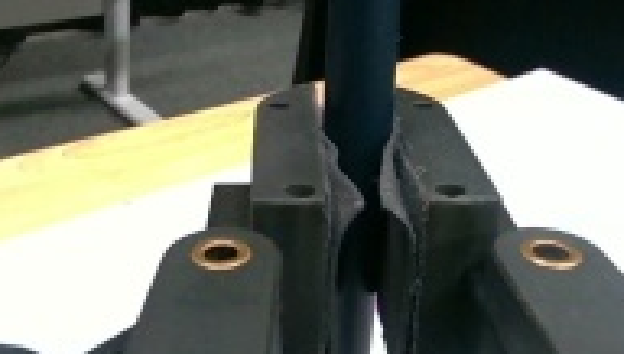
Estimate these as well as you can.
**Question:** what depth is pixel 430,235 at
A. 0.082 m
B. 0.170 m
**Answer:** A.

**Question:** In this image, which is closer: pixel 528,345 or the brush at 362,99?
A. pixel 528,345
B. the brush at 362,99
**Answer:** A.

**Question:** Which one is more in the foreground, pixel 459,27 or pixel 43,79?
A. pixel 43,79
B. pixel 459,27
**Answer:** B.

**Question:** Which one is less deep in the scene, pixel 567,151 or pixel 303,37?
A. pixel 567,151
B. pixel 303,37
**Answer:** A.

